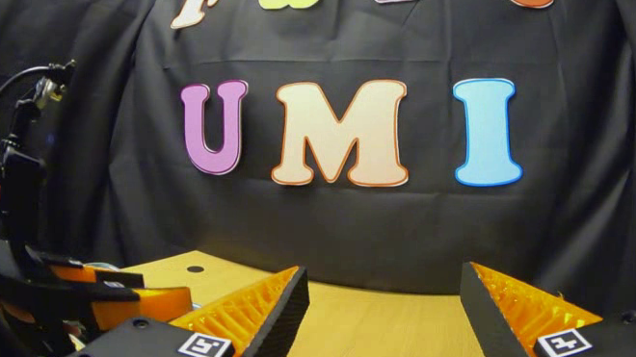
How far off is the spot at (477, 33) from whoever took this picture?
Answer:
It's roughly 67.5 cm from the lens.
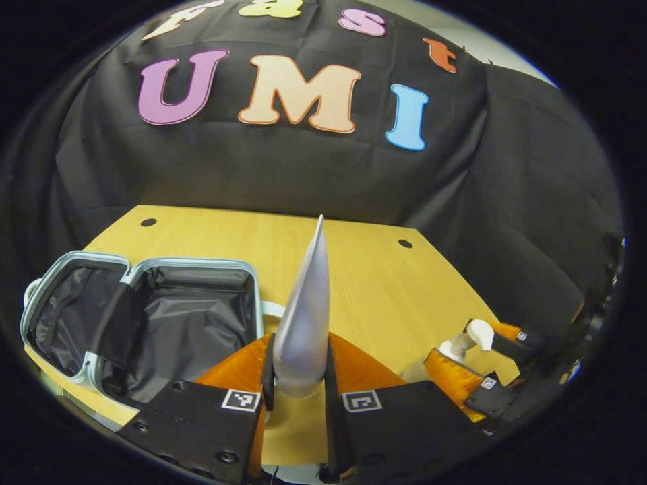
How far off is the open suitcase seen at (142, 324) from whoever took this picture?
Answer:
It's roughly 23.4 cm from the lens.
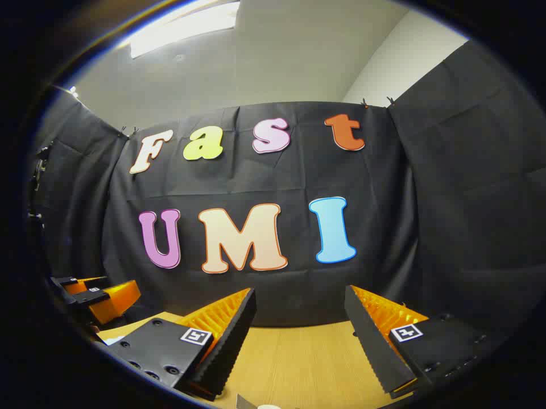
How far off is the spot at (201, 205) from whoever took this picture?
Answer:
It's roughly 79.0 cm from the lens.
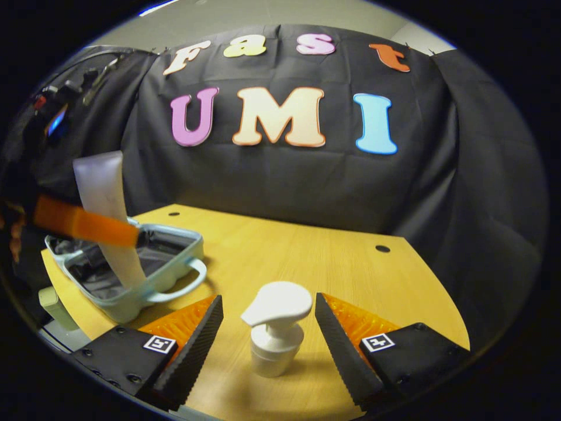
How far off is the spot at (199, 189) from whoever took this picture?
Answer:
It's roughly 82.4 cm from the lens.
